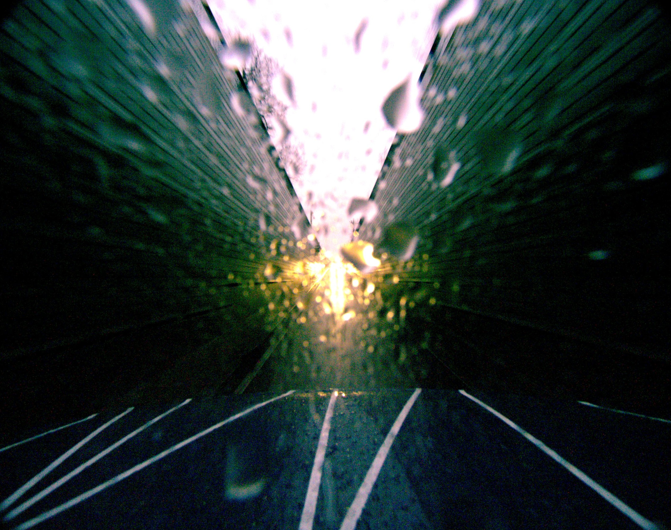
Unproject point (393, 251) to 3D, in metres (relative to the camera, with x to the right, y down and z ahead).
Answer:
(2.34, -0.53, 9.89)

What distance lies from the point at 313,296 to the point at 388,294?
12.1 feet

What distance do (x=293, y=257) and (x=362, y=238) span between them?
8.88 metres

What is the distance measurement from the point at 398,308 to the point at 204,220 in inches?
245

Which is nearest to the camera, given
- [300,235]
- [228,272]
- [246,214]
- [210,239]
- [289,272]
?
[210,239]

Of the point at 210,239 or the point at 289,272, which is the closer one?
the point at 210,239

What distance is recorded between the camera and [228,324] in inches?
227

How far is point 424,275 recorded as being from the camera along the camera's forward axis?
6.45 metres

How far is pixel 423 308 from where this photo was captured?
6511 mm

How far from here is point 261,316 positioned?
7.93 meters

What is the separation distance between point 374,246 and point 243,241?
9822 mm

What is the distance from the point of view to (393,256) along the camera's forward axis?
997 centimetres

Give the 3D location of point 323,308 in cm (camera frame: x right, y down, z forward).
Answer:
(-44, 159, 907)

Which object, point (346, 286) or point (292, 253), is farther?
point (346, 286)

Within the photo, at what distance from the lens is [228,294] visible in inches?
226

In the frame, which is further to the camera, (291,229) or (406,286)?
(291,229)

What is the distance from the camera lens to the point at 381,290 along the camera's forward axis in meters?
12.9

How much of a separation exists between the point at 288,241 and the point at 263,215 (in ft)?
14.3

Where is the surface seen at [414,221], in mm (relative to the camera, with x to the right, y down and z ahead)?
(2320, -1266, 7170)

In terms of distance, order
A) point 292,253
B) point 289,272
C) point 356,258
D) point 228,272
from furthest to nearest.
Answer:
1. point 356,258
2. point 292,253
3. point 289,272
4. point 228,272

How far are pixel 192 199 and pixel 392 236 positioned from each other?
300 inches

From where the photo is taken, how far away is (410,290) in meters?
7.62

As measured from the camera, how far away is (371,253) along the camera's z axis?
16499 millimetres
